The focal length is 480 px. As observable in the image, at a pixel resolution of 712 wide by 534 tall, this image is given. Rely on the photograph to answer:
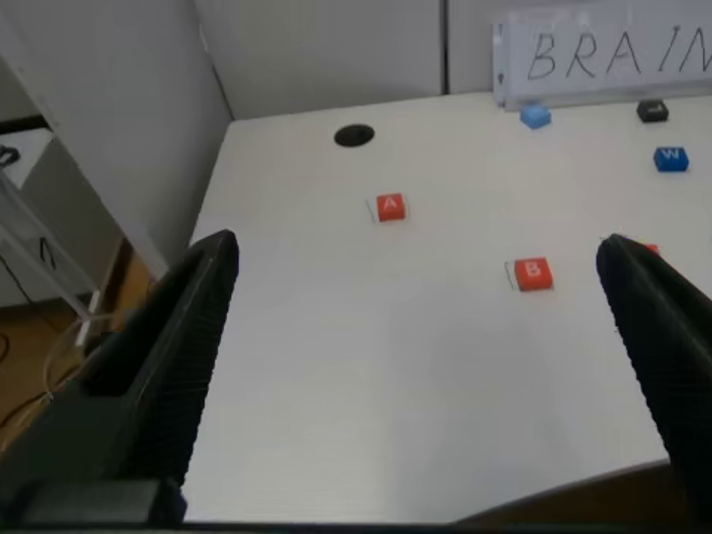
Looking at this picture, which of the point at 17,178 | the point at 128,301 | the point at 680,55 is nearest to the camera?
the point at 680,55

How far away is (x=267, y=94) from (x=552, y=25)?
435mm

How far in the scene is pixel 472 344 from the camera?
0.434 metres

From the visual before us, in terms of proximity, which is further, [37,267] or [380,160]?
[37,267]

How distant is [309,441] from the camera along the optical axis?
0.395 m

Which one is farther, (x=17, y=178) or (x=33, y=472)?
(x=17, y=178)

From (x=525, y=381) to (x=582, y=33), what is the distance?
0.503 m

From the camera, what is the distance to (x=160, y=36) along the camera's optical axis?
25.23 inches

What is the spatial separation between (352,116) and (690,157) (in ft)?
1.487

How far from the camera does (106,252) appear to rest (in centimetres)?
150.9

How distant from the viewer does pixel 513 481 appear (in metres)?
0.351

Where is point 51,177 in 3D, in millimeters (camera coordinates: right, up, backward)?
(-813, 240, -1305)

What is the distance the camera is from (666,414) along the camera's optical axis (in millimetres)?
92

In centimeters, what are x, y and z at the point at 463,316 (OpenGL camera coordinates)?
(10.3, -4.8, -45.6)

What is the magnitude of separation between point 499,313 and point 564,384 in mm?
88

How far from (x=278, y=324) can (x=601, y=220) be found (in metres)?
0.365

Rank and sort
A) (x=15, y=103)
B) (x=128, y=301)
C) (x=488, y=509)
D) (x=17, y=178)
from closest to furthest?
(x=488, y=509)
(x=17, y=178)
(x=128, y=301)
(x=15, y=103)

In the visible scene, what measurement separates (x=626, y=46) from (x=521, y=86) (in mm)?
148

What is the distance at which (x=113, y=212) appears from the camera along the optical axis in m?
0.564

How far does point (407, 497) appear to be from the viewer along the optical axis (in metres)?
0.354

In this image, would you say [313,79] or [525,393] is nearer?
[525,393]

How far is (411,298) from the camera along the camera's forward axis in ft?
1.571

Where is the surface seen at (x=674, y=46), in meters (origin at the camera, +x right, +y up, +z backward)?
(0.432, 0.299, -0.625)
